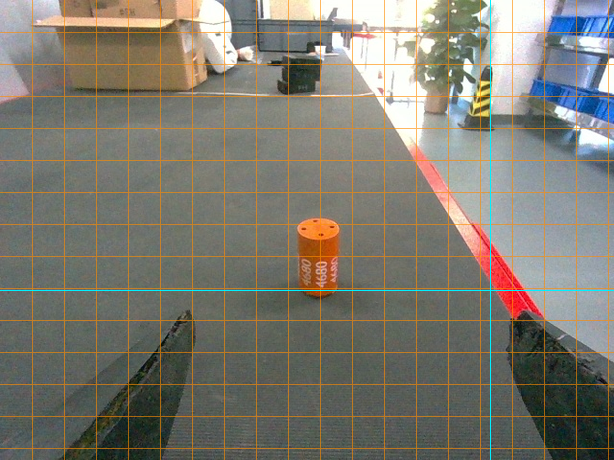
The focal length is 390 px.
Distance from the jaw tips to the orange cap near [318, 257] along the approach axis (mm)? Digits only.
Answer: 265
